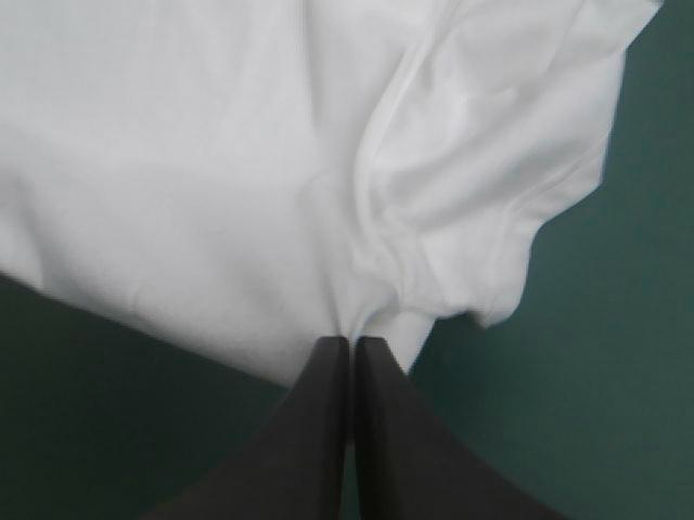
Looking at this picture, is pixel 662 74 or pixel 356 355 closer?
pixel 356 355

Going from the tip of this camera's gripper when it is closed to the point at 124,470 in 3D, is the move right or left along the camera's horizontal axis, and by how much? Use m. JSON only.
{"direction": "left", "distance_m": 0.100}

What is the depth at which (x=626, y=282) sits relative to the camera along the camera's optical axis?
230mm

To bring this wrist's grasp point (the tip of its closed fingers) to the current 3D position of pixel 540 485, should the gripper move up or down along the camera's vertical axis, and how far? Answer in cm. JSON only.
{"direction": "down", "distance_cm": 7.1}

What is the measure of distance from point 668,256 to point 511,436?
0.101 m

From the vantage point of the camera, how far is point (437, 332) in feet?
0.766

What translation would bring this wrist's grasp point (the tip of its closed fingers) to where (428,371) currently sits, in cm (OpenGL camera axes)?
(3.5, -2.7, -11.0)

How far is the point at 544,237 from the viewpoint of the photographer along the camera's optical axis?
0.236m

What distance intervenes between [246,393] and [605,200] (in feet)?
0.588

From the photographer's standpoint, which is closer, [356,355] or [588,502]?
[356,355]

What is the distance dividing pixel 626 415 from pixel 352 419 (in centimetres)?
16.5

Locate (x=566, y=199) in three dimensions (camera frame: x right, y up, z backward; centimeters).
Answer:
(9.7, 1.5, -23.6)

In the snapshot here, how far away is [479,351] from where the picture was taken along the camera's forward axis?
9.10 inches

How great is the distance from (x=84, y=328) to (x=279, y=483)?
0.218m

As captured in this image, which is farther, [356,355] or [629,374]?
[629,374]

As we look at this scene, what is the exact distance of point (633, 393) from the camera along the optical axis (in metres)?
0.223

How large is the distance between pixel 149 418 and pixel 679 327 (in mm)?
232

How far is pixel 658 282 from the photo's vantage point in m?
0.229

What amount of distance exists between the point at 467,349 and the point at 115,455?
164mm

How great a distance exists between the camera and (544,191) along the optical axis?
9.23 inches

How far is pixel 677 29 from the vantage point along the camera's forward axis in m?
0.244

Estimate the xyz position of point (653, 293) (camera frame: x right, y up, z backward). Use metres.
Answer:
(0.130, -0.025, -0.228)

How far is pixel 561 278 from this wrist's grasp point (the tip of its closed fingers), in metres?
0.144

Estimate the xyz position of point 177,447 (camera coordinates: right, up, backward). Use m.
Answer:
(-0.075, -0.095, -0.239)

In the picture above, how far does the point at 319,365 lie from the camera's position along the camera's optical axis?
10.2 centimetres
